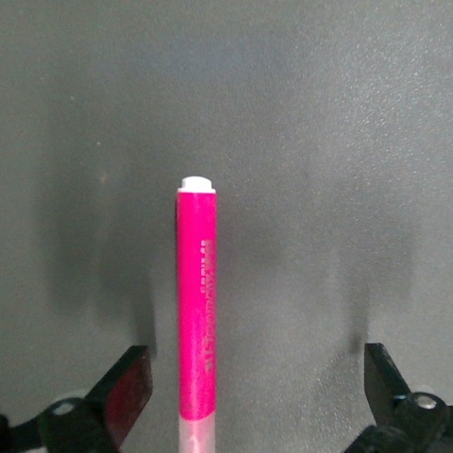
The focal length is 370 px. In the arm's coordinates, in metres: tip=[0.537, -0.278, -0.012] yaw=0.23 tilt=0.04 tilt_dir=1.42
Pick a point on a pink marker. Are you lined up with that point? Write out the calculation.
Pink marker: at (196, 197)
Going straight down, the gripper lands at: (259, 368)
Gap right in the picture ~ -0.021 m
Gap up in the picture ~ 0.077 m
Picture right, in the arm's axes = (cos(yaw), sin(yaw)) = (cos(0.23), sin(0.23)) = (0.974, 0.228)
Picture up, in the arm's axes = (-sin(yaw), cos(yaw)) = (-0.228, 0.974)
Move = gap right * picture right + gap up * picture up = -0.021 * (0.974, 0.228) + 0.077 * (-0.228, 0.974) = (-0.038, 0.070) m
Goal = tip + move = (0.537, -0.278) + (-0.038, 0.070) = (0.499, -0.208) m
Distance to move = sqrt((-0.038)**2 + 0.070**2) = 0.080 m
Lined up (within 0.02 m)? 0.080 >= 0.02, so no
